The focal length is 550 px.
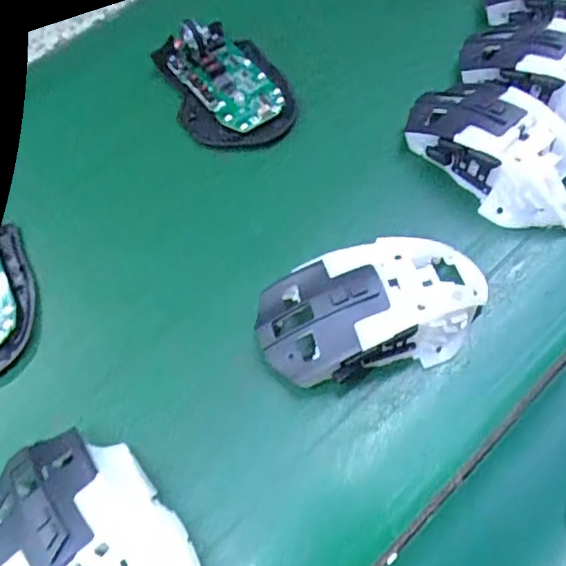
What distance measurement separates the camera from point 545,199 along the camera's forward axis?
292 millimetres

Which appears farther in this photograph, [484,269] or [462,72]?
[462,72]

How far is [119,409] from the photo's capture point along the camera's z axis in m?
0.28

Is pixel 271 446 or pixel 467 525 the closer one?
pixel 467 525

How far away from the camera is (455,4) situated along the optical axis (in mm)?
425

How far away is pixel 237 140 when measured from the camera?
0.35 metres

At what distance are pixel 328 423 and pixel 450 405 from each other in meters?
0.06

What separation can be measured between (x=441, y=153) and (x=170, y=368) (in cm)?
19.6

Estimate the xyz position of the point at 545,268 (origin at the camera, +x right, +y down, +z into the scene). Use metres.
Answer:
(0.140, -0.008, 0.293)

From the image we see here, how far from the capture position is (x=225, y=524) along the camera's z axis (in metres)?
0.25

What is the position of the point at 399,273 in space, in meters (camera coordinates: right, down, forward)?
(0.056, -0.004, 0.264)

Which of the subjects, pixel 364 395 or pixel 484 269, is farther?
pixel 484 269

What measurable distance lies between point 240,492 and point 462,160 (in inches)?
8.42

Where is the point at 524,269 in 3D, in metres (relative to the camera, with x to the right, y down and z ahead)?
(0.129, -0.007, 0.293)

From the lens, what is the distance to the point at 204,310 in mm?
316

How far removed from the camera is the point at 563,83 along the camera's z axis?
0.32 m

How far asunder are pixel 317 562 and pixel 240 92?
0.28 metres

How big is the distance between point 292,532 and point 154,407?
0.313 feet

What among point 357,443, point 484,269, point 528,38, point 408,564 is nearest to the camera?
point 408,564

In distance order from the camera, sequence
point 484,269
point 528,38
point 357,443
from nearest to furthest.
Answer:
point 357,443
point 484,269
point 528,38

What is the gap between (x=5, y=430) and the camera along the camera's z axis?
0.912 feet

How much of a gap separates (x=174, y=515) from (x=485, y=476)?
0.14m

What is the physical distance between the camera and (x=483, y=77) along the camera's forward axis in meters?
0.34
